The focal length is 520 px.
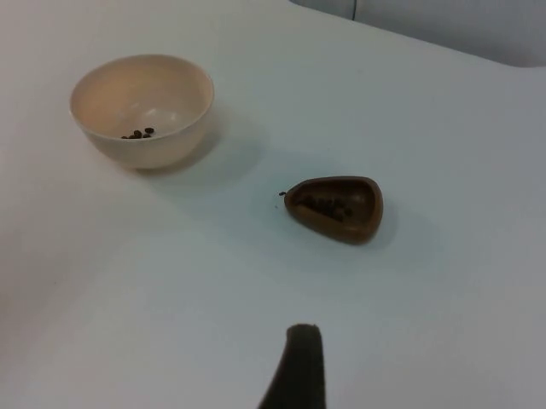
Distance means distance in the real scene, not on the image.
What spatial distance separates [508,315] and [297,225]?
20.1cm

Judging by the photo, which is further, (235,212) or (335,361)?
(235,212)

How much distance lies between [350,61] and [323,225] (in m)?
0.31

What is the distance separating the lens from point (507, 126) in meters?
0.61

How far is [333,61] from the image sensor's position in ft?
2.28

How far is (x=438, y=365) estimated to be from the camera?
41.2 centimetres

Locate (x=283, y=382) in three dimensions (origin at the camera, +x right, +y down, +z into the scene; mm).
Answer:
(2, 29, 91)

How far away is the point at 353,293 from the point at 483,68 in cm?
40.6

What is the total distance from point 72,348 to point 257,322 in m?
0.15

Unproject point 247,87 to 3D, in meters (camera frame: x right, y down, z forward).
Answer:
(-0.030, -0.167, 0.655)

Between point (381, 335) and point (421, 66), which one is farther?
point (421, 66)

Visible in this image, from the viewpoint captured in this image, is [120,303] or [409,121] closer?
[120,303]

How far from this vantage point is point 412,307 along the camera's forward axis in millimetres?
447

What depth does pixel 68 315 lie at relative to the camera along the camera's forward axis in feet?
1.44

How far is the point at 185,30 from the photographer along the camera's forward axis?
0.74 meters

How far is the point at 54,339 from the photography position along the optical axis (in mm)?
424

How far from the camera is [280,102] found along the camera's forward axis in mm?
635

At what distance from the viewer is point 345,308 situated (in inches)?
17.53

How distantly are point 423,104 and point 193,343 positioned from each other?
0.41 metres

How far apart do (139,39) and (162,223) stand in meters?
0.34

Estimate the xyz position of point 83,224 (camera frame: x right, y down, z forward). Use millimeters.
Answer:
(-182, 5, 504)

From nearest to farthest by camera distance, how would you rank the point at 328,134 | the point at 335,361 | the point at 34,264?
the point at 335,361
the point at 34,264
the point at 328,134

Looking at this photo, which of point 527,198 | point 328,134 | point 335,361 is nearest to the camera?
point 335,361
